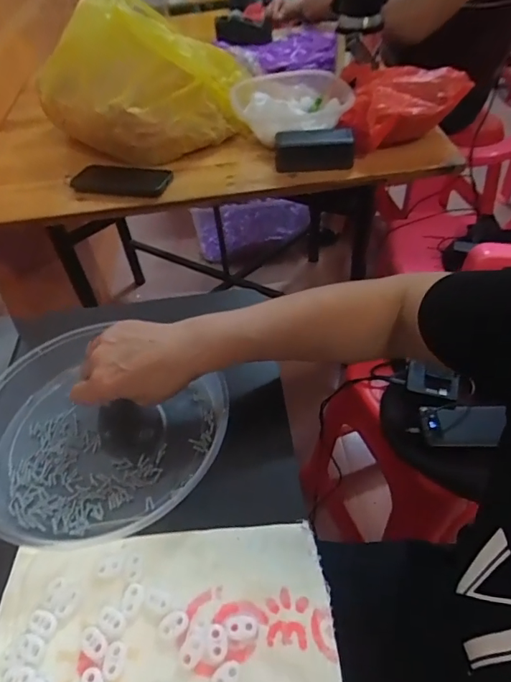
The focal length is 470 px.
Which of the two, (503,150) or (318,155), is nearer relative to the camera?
(318,155)

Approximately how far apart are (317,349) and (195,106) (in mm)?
632

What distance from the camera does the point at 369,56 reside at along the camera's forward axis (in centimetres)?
91.0

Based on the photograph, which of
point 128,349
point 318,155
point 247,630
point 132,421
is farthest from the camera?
point 318,155

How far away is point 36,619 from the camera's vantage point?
343mm

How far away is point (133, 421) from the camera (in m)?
0.461

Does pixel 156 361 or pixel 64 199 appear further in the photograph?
pixel 64 199

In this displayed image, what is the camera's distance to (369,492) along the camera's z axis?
121.0 cm

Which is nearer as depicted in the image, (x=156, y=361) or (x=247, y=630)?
(x=247, y=630)

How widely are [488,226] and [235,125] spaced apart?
0.891 metres

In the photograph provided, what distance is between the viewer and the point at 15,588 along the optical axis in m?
0.365

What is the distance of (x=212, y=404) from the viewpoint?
469 mm

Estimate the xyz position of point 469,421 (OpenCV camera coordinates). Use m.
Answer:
(0.329, 0.124, 0.725)

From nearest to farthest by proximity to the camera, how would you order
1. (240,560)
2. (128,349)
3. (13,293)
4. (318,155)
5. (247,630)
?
(247,630)
(240,560)
(128,349)
(318,155)
(13,293)

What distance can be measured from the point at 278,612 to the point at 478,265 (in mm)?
872

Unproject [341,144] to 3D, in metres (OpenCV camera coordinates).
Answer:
(0.142, -0.324, 0.780)

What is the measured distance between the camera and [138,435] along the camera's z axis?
45.1 centimetres

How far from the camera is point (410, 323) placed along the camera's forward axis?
1.406 feet

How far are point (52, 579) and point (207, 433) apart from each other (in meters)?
0.168

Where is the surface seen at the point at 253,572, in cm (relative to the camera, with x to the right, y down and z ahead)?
(-0.1, 17.7, 36.1)

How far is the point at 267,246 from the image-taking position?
5.881ft

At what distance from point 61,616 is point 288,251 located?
1.609m

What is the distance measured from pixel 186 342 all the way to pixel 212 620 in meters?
0.215
